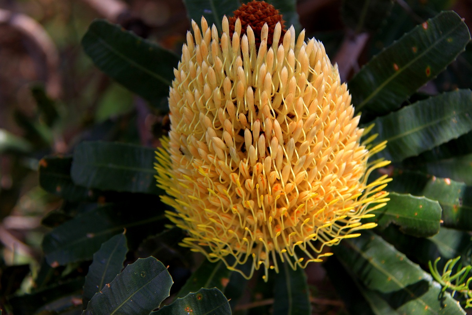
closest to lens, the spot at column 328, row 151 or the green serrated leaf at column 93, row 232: The spot at column 328, row 151
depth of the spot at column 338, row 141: 9.3 in
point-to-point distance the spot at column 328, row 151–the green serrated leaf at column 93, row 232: 4.6 in
